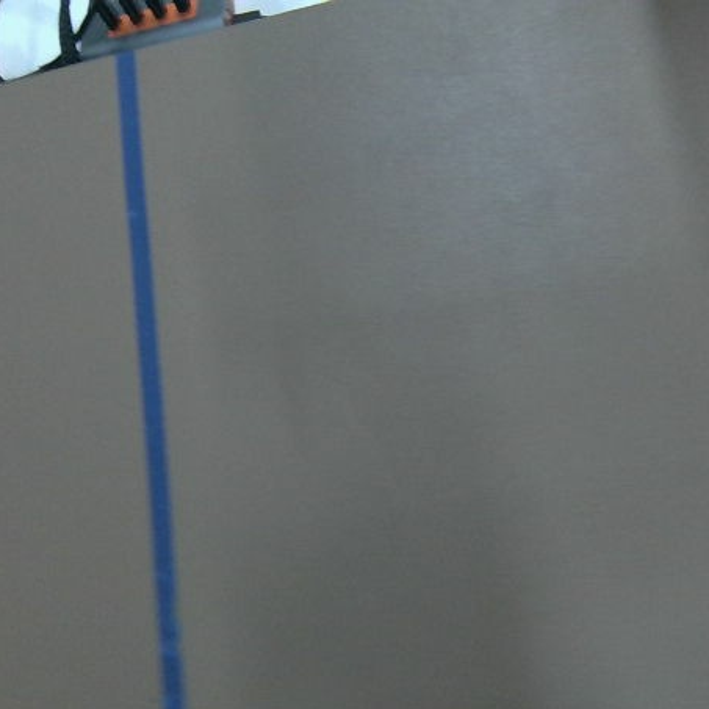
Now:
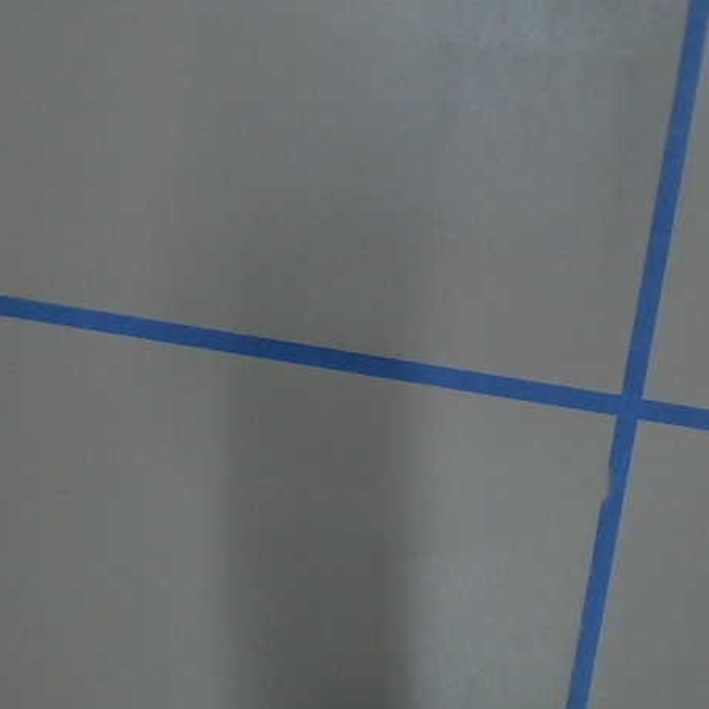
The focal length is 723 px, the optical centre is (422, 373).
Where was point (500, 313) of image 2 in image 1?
out of view
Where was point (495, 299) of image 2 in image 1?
out of view
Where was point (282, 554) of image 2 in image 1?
out of view
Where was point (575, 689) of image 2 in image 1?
out of view
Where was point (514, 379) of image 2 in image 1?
out of view
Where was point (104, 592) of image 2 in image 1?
out of view
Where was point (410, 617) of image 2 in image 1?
out of view
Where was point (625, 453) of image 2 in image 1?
out of view
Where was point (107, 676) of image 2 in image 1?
out of view
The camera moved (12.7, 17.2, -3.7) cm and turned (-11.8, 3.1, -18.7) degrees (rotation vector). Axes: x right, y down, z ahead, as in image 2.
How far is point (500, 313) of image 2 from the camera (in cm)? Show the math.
Match in image 1: out of view, so can't triangulate
Estimated depth ≈ 34.6 cm
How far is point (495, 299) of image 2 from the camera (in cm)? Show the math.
Match in image 1: out of view, so can't triangulate
Estimated depth ≈ 34.5 cm
